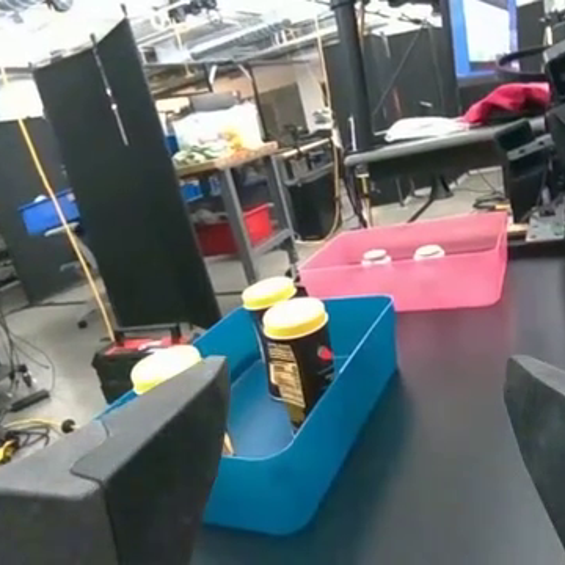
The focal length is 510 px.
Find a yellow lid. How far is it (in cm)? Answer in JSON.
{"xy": [295, 319], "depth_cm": 39.0}
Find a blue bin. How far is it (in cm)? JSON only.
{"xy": [281, 470], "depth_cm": 30.6}
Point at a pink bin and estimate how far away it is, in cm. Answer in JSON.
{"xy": [452, 281], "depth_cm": 59.3}
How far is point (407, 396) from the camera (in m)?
0.454
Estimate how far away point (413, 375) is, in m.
0.483
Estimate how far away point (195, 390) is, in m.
0.086
